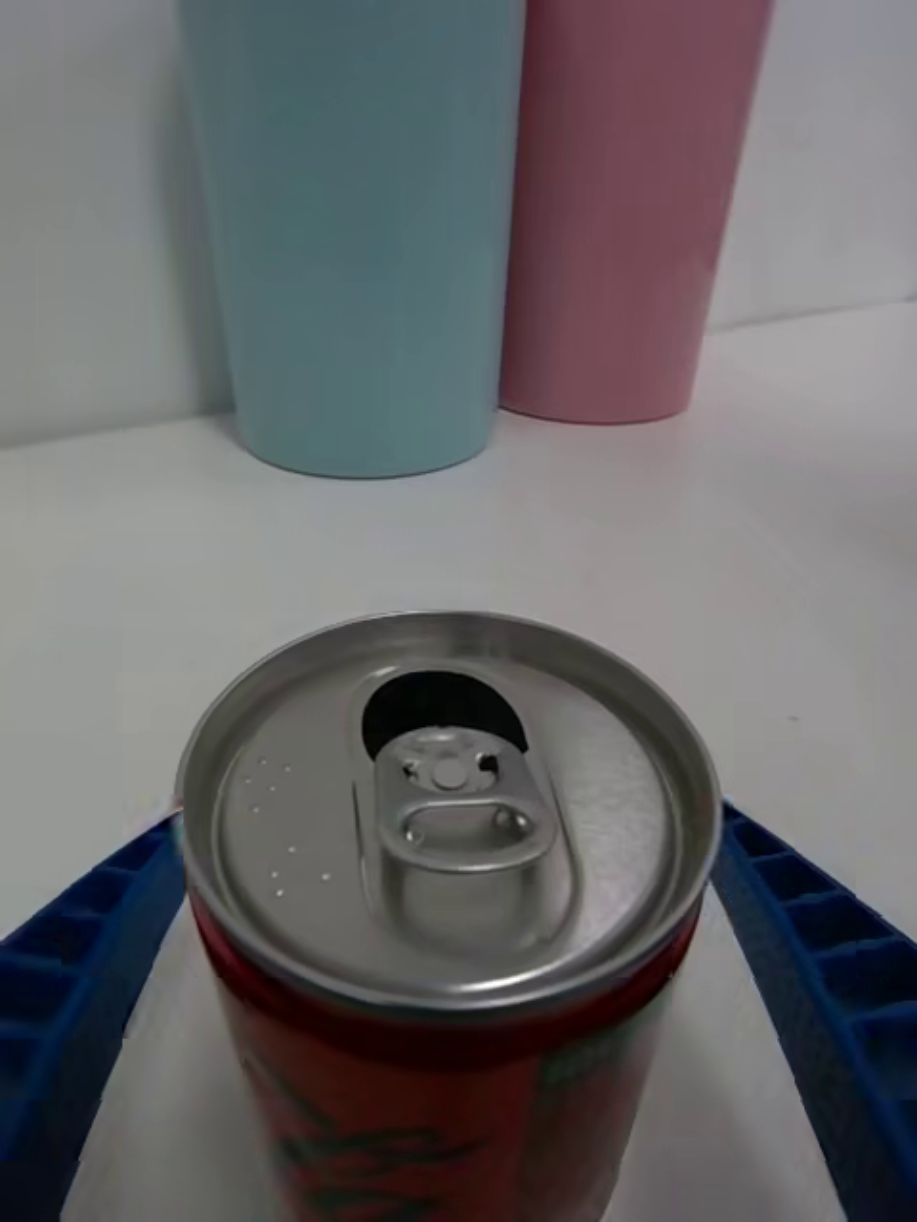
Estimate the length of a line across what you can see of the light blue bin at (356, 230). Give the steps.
Real size ≈ 14.2 cm
Edge pixels: (213, 238), (507, 238)
Size in pixels = 507 - 213 = 294 px
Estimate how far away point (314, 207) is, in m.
0.323
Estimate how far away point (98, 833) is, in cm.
19.2
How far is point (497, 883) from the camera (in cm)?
6.6
